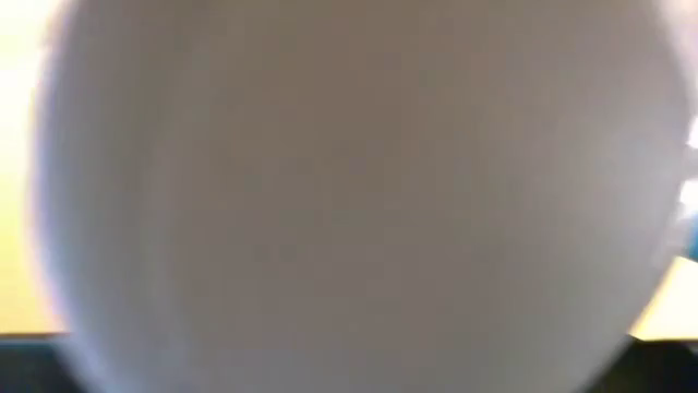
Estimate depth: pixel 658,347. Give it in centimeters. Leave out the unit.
3.7

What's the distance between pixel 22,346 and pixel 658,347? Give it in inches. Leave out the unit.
2.6

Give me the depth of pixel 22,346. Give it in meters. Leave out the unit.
0.035

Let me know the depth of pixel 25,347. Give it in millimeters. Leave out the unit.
35

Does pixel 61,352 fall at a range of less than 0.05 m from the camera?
yes

